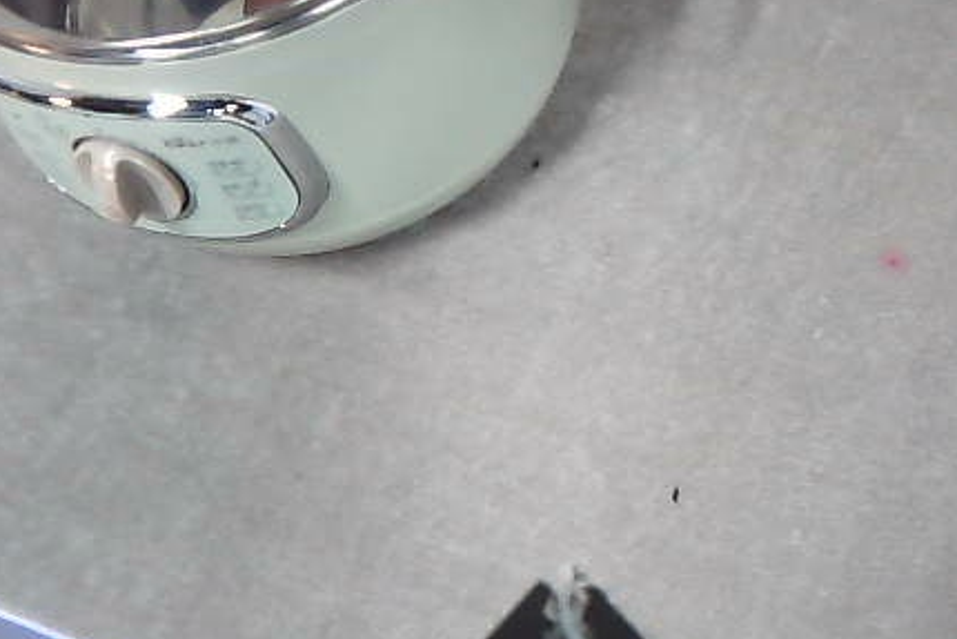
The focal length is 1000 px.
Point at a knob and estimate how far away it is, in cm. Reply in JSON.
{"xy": [134, 185], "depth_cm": 36.0}
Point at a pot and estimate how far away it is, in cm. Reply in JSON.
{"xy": [297, 114], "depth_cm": 33.6}
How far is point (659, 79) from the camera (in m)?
0.452
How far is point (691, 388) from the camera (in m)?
0.393
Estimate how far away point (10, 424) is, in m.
0.416
